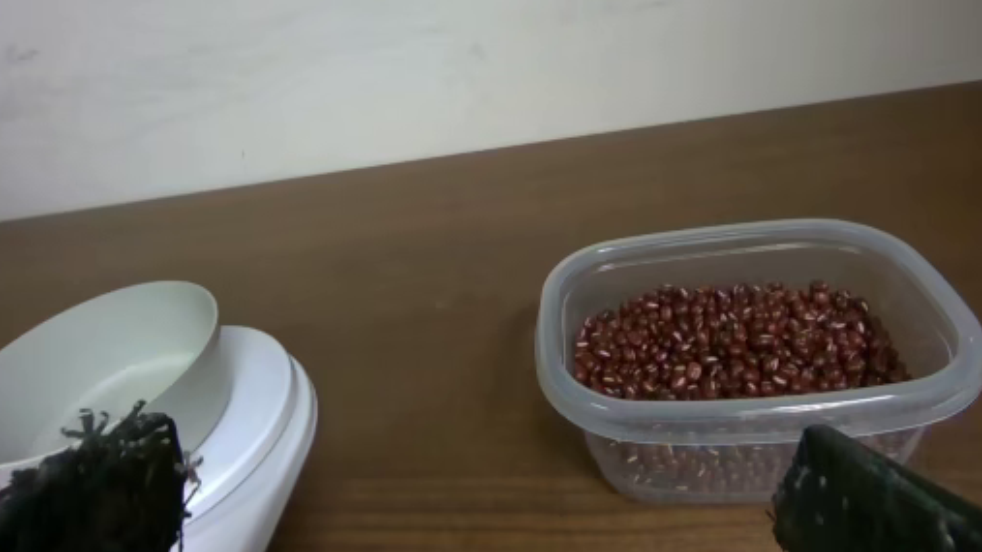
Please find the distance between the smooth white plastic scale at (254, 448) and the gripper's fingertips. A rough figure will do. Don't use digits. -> twenty-three centimetres
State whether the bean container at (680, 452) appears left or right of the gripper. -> right
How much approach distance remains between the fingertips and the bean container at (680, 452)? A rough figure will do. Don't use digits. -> eleven centimetres
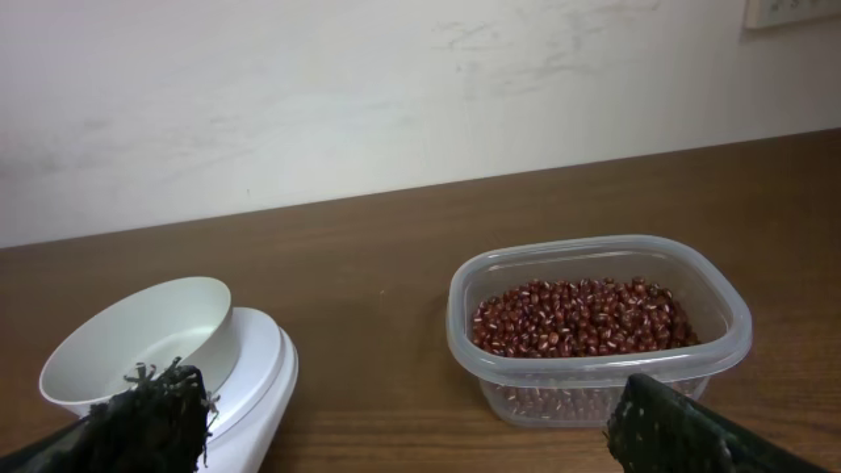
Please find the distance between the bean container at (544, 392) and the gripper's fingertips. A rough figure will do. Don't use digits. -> sixteen centimetres
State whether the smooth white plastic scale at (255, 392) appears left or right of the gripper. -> left
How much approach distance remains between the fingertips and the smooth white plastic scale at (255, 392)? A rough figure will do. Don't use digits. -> fourteen centimetres
